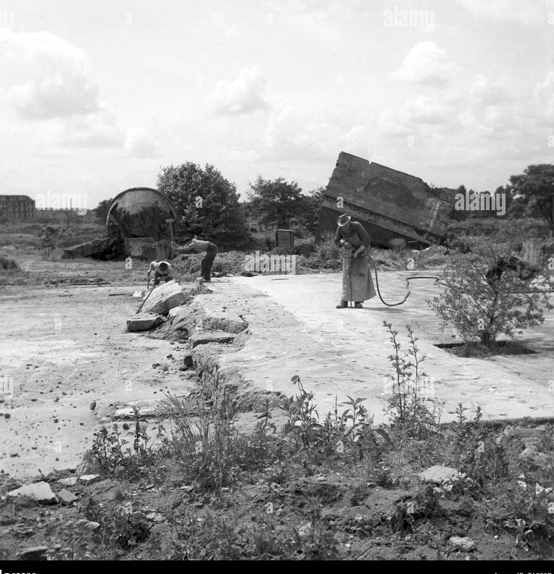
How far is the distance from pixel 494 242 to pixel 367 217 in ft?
53.1

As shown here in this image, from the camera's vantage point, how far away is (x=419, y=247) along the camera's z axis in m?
22.0

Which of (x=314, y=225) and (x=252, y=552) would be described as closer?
(x=252, y=552)

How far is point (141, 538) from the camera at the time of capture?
271 centimetres

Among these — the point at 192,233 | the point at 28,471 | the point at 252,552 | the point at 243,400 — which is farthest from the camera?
the point at 192,233

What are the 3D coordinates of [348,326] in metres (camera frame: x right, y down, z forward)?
(0.85, 0.47, 7.23)

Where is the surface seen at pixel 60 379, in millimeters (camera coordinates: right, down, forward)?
(-2121, 901, 5919)

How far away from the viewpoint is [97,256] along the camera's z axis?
76.0ft

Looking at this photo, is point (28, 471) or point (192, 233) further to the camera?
point (192, 233)

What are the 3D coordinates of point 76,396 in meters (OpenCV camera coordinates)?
(-1.77, 0.96, 5.34)

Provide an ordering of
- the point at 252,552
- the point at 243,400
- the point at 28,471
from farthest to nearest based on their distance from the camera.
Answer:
the point at 243,400 > the point at 28,471 > the point at 252,552

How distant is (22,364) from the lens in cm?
646

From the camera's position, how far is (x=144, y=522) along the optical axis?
277cm

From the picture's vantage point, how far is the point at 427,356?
5619 millimetres

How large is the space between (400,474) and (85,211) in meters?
44.1

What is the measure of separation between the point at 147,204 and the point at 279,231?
18.0 ft

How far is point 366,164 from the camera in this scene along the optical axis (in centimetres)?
2248

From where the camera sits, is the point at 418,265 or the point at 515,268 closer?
the point at 515,268

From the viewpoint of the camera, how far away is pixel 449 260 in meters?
6.70

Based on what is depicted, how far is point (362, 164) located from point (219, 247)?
755cm

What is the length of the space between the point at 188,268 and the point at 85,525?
16.0 metres

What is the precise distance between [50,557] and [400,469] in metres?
1.74

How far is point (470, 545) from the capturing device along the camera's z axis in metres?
2.56
